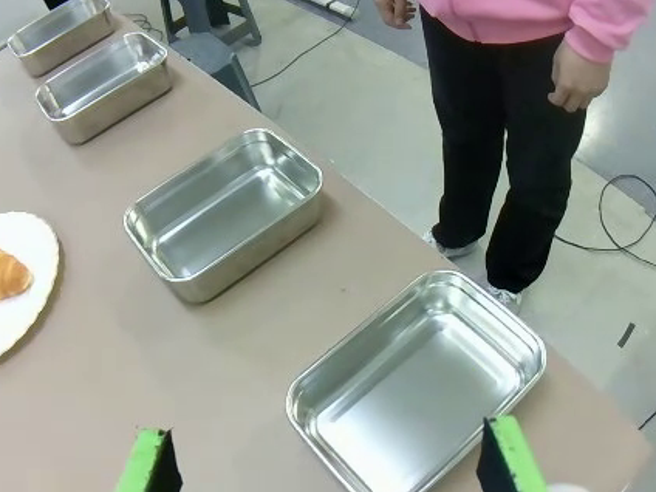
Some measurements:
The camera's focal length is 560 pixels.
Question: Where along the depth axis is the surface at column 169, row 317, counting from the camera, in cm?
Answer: 52.2 cm.

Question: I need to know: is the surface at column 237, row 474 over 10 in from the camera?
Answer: Yes.

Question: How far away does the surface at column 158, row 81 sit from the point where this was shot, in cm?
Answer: 71.9 cm.

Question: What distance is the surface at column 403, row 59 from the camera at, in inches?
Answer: 89.7 in.

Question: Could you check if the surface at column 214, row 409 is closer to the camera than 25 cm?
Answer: No.

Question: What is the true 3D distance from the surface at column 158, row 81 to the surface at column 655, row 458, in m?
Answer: 1.370 m.

